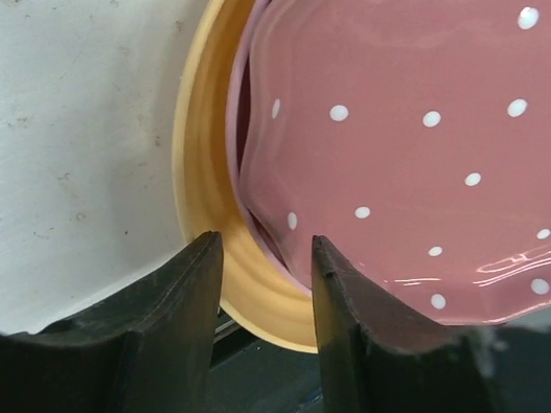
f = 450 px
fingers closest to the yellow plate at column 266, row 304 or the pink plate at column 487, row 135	yellow plate
